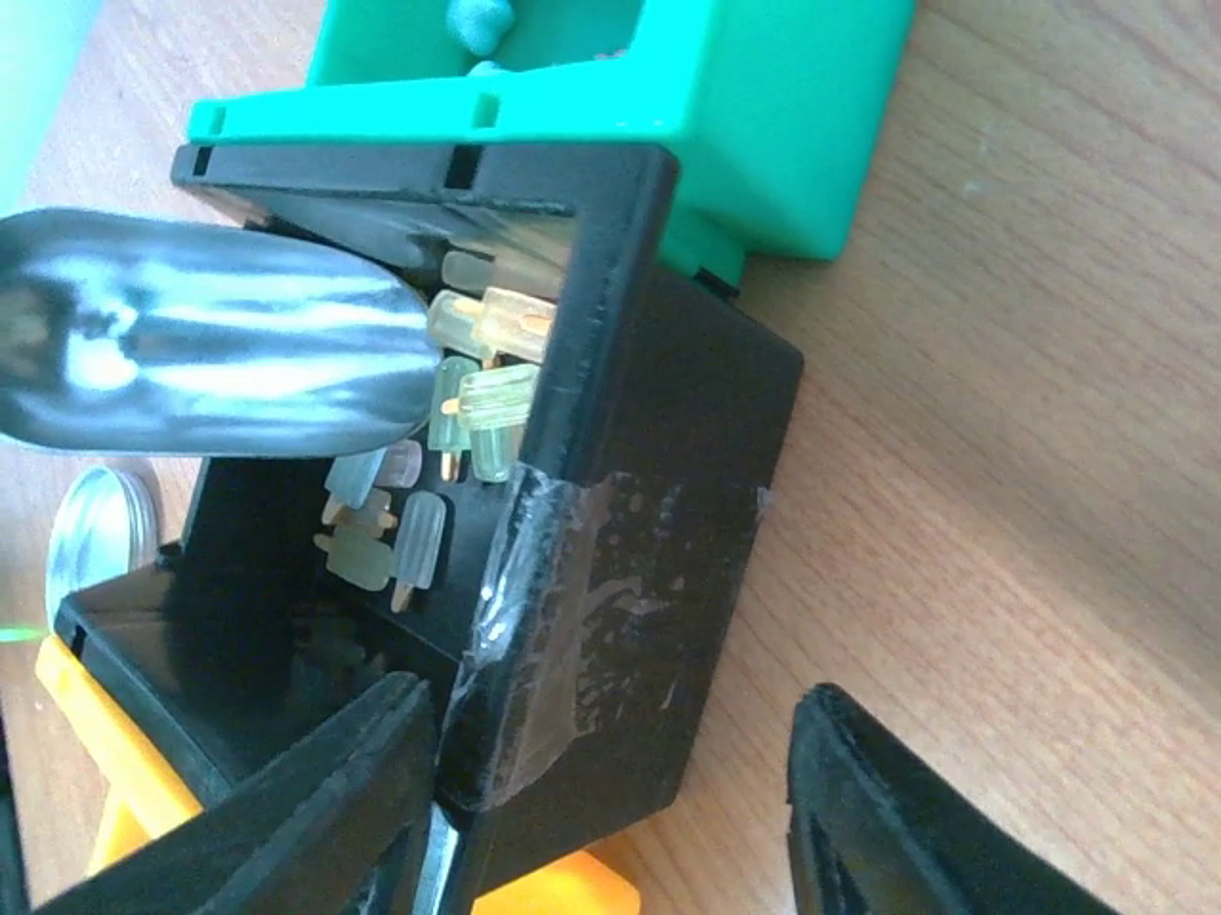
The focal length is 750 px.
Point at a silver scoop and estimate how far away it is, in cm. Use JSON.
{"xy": [159, 338], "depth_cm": 17.6}
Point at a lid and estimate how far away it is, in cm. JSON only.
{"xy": [103, 534], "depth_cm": 34.5}
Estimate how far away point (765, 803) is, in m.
0.15
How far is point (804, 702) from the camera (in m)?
0.09
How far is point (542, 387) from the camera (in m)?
0.10
